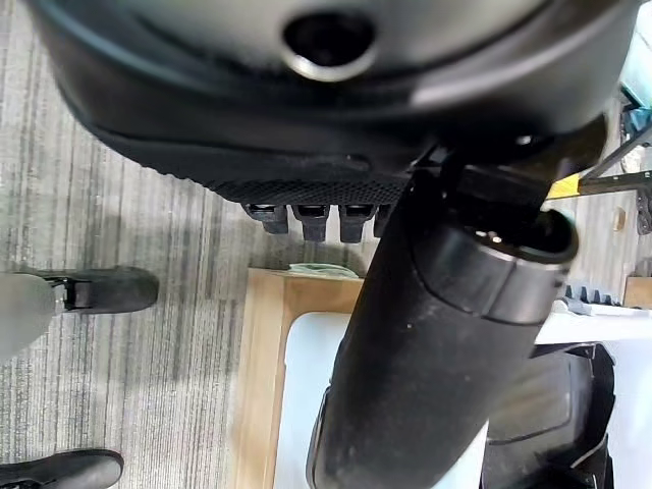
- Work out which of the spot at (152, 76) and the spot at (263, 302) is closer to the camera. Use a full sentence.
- The spot at (152, 76) and the spot at (263, 302) differ in depth, and the closer of them is the spot at (152, 76).
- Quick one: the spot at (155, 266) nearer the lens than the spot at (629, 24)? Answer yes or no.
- no
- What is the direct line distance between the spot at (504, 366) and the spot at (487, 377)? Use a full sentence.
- The real-world distance between the spot at (504, 366) and the spot at (487, 377) is approximately 0.5 cm.
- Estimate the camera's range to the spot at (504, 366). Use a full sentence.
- The distance from the camera to the spot at (504, 366) comes out to 7.3 cm.
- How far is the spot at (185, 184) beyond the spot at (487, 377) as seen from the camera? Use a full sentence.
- Seen from the camera, the spot at (185, 184) lies further off than the spot at (487, 377) by about 43.4 cm.
